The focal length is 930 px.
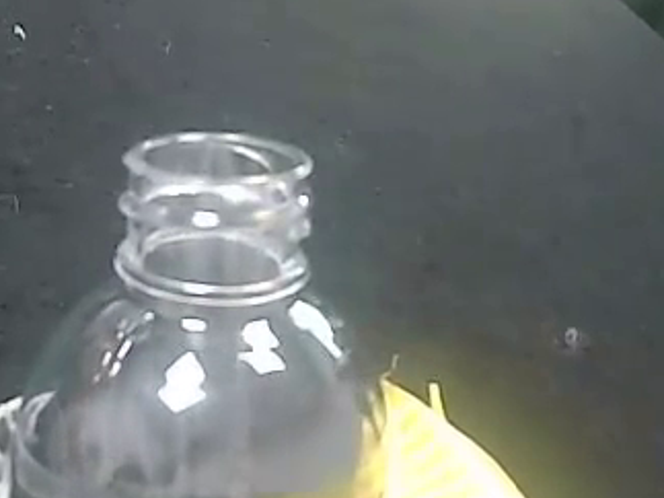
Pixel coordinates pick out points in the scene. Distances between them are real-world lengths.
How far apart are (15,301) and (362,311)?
11.2cm

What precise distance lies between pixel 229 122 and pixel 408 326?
117 mm

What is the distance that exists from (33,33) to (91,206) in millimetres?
113

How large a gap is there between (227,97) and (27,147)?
0.091 meters

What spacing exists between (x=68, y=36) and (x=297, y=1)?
12.5 cm

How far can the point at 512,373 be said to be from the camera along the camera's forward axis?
30.7 cm

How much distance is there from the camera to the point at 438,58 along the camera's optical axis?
0.457 meters

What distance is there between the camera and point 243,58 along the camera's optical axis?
40.9 centimetres

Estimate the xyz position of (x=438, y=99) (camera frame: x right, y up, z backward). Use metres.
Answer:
(0.047, 0.067, -0.427)

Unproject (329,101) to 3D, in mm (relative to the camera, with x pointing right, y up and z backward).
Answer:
(-1, 63, -403)

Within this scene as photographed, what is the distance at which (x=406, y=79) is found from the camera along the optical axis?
43.4 centimetres

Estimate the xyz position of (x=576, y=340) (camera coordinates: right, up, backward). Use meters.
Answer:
(0.082, -0.031, -0.328)

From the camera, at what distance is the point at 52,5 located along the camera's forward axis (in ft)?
1.320

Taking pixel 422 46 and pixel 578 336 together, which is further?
pixel 422 46

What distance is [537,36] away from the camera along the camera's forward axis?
1.638 ft

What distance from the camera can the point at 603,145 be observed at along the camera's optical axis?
433 mm

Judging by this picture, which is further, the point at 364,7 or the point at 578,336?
the point at 364,7

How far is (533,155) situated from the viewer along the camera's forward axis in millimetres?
413

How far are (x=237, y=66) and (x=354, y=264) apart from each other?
0.124 meters

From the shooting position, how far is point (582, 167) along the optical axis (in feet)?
1.358

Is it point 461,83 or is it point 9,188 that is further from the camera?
point 461,83
